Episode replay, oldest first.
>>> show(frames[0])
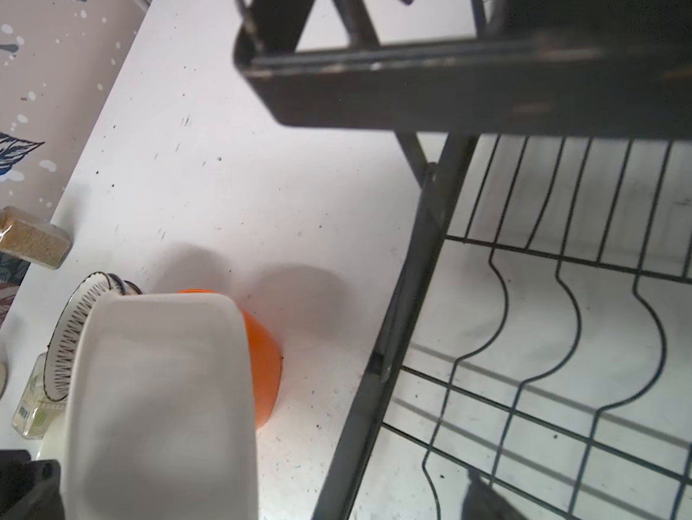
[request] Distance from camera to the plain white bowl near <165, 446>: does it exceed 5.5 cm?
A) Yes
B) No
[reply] A
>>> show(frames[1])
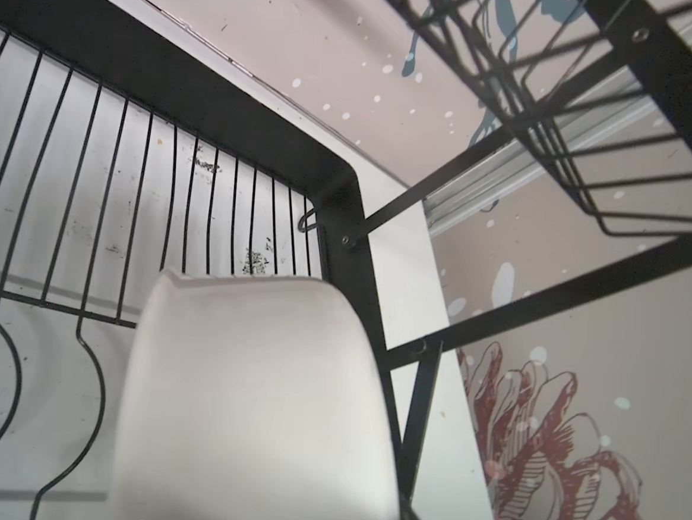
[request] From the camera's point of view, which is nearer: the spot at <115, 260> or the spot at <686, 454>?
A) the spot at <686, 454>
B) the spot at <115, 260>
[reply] B
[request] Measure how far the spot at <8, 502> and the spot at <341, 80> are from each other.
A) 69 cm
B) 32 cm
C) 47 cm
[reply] C
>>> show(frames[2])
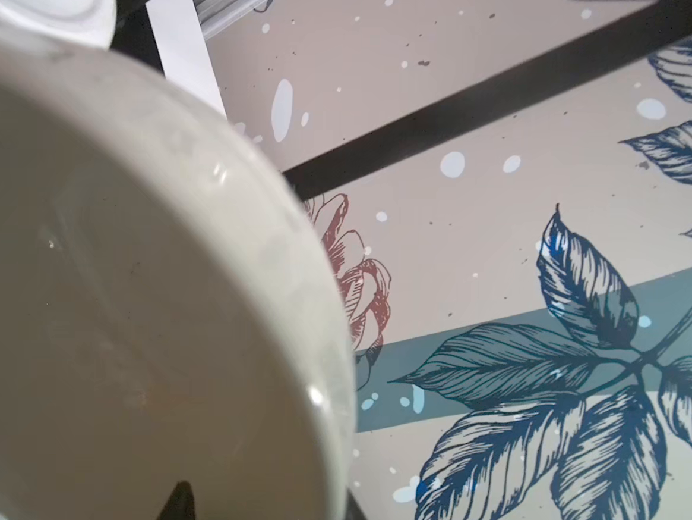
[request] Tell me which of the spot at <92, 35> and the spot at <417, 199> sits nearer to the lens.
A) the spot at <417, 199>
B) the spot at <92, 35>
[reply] B
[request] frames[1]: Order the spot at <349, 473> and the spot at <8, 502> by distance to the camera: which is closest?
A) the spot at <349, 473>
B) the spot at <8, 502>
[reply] A
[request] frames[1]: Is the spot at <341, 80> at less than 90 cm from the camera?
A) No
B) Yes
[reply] B
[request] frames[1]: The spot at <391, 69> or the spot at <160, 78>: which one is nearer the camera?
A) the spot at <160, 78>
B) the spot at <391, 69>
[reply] A
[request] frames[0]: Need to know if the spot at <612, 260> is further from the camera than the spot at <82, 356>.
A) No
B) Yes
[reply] B
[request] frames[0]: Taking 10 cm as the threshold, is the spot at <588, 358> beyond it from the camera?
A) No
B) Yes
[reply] B
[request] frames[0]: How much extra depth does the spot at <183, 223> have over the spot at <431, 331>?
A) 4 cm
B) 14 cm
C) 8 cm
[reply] B
